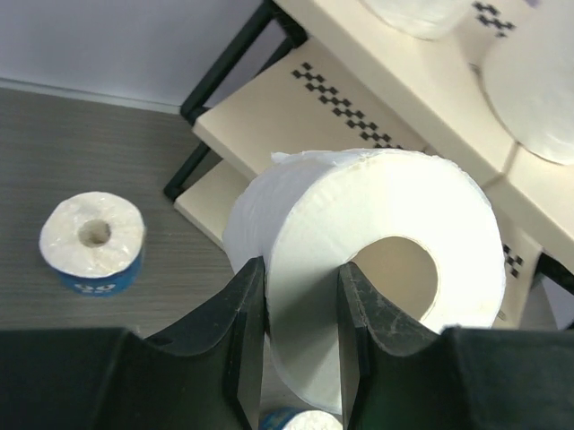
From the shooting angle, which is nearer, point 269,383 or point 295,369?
point 295,369

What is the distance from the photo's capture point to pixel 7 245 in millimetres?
525

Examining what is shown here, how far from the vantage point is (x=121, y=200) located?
49.7 centimetres

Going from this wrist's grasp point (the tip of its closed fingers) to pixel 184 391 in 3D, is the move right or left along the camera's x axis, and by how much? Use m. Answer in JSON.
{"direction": "left", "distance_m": 0.018}

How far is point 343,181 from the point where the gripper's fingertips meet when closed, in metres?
0.038

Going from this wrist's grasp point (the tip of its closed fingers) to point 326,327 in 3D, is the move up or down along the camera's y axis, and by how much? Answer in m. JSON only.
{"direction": "down", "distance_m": 0.022}

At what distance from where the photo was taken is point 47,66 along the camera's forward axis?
24.17 inches

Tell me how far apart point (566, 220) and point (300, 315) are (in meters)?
0.236

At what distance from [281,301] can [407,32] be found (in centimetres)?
24.4

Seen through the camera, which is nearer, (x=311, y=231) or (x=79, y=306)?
(x=311, y=231)

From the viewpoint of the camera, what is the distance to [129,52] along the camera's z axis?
60.6 cm

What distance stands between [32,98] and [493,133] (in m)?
0.656

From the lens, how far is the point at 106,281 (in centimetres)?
47.5

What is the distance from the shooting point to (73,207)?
18.64 inches

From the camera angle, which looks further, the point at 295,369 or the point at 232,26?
the point at 232,26

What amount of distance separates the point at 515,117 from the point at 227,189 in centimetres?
45.6

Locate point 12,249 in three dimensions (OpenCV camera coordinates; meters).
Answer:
(-0.362, 0.045, 0.525)

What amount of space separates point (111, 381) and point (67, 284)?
53.1cm

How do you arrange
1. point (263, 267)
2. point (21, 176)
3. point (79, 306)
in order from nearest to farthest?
point (263, 267) → point (79, 306) → point (21, 176)

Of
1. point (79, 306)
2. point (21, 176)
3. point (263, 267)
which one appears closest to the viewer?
point (263, 267)

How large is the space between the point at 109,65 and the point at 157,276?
0.343m

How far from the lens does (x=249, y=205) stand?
174 millimetres

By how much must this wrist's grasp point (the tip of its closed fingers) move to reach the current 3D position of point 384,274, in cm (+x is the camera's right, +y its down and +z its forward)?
(3.6, 0.6, 1.2)

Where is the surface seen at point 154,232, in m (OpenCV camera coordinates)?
(-0.201, 0.027, 0.600)

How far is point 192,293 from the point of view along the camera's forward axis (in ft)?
1.917

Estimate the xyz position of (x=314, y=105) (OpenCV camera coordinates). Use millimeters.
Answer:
(37, -145, 509)

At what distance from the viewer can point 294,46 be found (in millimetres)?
536
